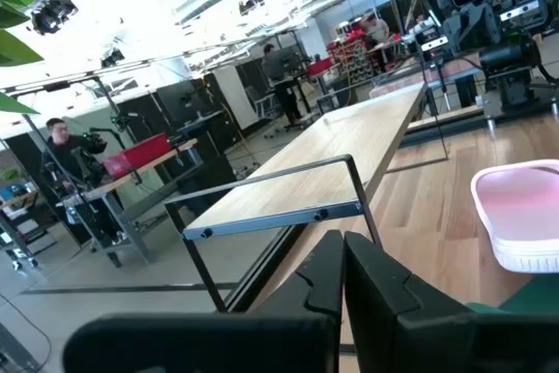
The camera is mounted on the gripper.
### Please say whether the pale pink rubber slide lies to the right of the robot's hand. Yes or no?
yes

